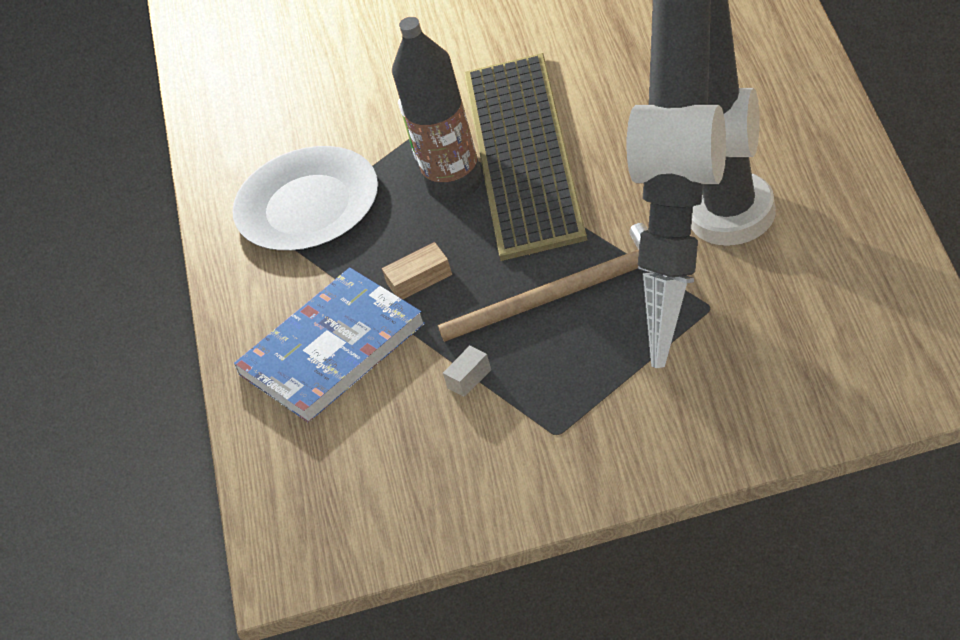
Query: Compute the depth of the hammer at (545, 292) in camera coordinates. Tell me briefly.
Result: 3.23 meters or so.
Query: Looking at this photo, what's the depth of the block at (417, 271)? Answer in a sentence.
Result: Its depth is about 3.30 meters.
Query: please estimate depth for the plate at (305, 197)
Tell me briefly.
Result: Depth: 3.51 meters.
